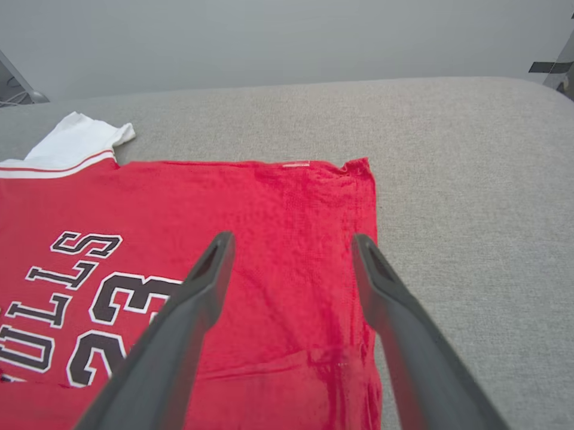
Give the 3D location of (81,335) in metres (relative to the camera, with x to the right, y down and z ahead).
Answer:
(-0.160, 0.094, 0.221)

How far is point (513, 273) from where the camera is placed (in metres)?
0.221

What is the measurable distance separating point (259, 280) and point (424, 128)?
9.68 inches

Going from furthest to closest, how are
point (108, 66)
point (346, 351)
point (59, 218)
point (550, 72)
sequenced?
point (108, 66)
point (550, 72)
point (59, 218)
point (346, 351)

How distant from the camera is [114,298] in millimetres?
234

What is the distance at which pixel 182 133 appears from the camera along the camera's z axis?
35.2 cm

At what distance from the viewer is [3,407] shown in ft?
0.665

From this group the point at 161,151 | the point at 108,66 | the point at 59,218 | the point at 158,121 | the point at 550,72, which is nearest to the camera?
the point at 59,218

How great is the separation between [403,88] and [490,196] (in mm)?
195

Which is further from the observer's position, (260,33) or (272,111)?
(260,33)

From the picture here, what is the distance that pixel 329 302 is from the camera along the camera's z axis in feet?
0.705

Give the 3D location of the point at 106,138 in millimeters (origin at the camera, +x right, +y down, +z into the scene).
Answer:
(-222, -94, 351)

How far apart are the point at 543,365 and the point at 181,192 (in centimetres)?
31.5

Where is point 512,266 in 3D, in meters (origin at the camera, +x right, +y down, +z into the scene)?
(0.174, 0.040, 0.224)

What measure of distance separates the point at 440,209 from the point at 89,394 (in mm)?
311

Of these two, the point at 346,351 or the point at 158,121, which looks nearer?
the point at 346,351

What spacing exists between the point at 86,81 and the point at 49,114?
0.353 m

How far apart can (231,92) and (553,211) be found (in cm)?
39.6

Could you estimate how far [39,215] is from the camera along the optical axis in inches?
11.46

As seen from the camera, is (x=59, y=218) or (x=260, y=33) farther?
(x=260, y=33)

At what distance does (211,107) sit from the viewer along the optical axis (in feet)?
1.283

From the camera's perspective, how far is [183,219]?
27.0cm

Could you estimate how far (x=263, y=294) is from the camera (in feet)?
0.733
